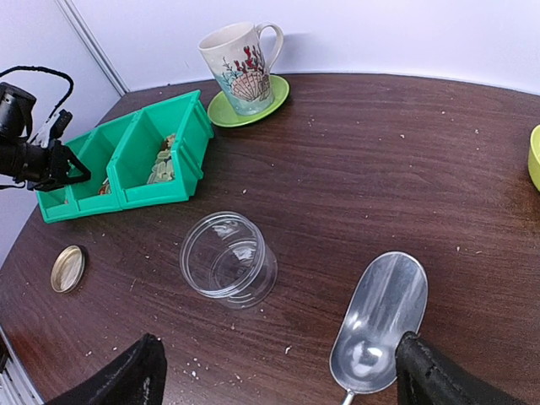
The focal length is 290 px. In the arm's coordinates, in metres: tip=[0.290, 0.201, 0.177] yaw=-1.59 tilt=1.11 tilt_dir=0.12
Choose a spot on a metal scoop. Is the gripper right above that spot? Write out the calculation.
Metal scoop: at (382, 321)
Where the gripper would land: (330, 376)
Offset right in the picture ≈ 0.048 m
Offset up in the picture ≈ 0.035 m
Picture right, in the arm's axes = (cos(yaw), sin(yaw)) = (cos(-1.59), sin(-1.59)) = (-0.019, -1.000)
Picture up, in the arm's axes = (-sin(yaw), cos(yaw)) = (1.000, -0.019)
Move = offset right * picture right + offset up * picture up = 0.048 * (-0.019, -1.000) + 0.035 * (1.000, -0.019) = (0.034, -0.049) m
New position = tip + move = (0.290, 0.201) + (0.034, -0.049) = (0.324, 0.152) m
Distance to move = sqrt(0.034^2 + (-0.049)^2) = 0.060 m
Lined up (within 0.02 m)? 0.060 >= 0.02, so no
